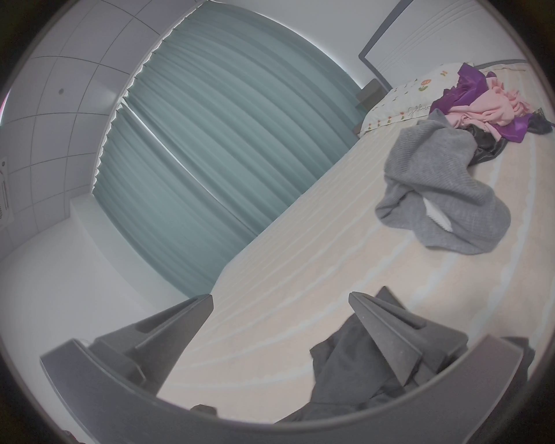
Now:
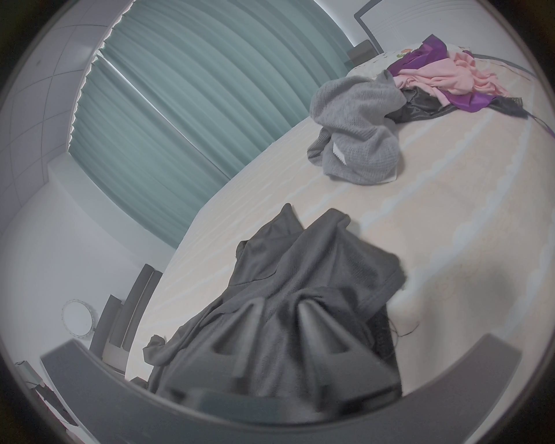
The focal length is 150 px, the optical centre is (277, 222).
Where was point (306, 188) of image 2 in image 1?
[396, 261]
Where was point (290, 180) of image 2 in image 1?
[360, 247]
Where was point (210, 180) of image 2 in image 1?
[235, 234]
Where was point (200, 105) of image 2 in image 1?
[223, 160]
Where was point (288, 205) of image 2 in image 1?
[385, 289]
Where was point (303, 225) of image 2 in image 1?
[419, 318]
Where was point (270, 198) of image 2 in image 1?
[339, 272]
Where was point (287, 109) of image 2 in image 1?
[308, 160]
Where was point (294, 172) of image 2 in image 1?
[361, 236]
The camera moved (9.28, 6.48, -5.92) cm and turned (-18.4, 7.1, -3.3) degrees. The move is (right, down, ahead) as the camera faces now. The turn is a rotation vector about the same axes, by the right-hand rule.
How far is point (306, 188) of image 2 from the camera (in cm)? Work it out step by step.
Same point in image 1: (396, 261)
Lens distortion: too large to triangulate
Depth ≈ 26.6 cm
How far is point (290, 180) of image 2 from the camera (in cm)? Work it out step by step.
Same point in image 1: (360, 247)
Lens distortion: too large to triangulate
Depth ≈ 33.7 cm
